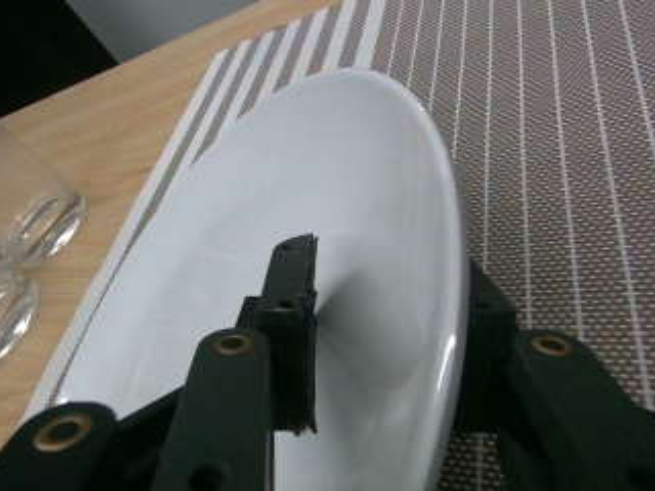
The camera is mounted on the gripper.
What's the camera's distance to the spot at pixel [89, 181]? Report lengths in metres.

approx. 0.335m

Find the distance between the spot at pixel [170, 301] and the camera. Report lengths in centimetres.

approx. 17.4cm

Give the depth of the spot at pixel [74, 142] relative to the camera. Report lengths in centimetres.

approx. 40.1cm

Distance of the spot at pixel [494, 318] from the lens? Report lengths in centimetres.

approx. 7.2cm

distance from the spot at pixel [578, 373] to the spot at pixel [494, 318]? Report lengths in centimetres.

approx. 1.4cm

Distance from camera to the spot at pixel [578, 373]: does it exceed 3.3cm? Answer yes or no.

yes

